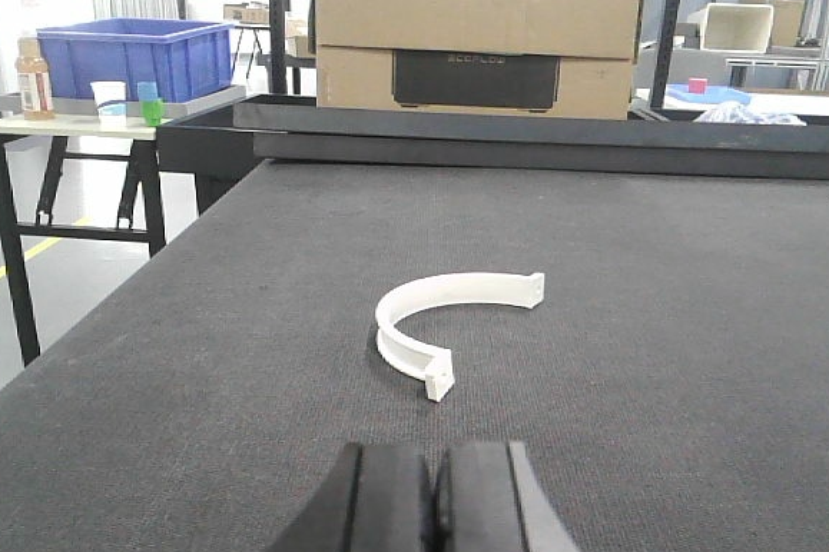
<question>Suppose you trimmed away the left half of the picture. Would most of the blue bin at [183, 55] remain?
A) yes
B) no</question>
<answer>B</answer>
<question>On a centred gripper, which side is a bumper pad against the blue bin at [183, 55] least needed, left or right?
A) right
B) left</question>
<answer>A</answer>
